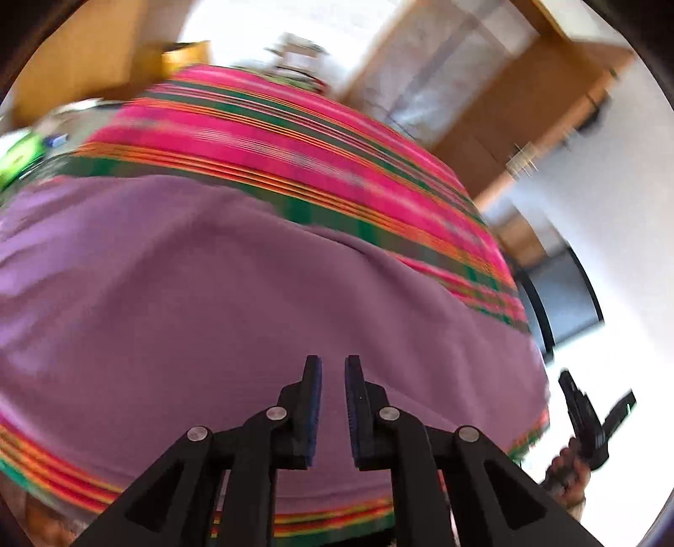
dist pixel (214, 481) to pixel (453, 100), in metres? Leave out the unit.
2.098
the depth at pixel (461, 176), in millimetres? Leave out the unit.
1169
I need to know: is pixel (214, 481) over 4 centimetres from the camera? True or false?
True.
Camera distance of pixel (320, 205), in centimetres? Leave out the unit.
26.5
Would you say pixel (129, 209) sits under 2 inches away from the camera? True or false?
False.
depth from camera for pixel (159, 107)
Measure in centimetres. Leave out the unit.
22.5
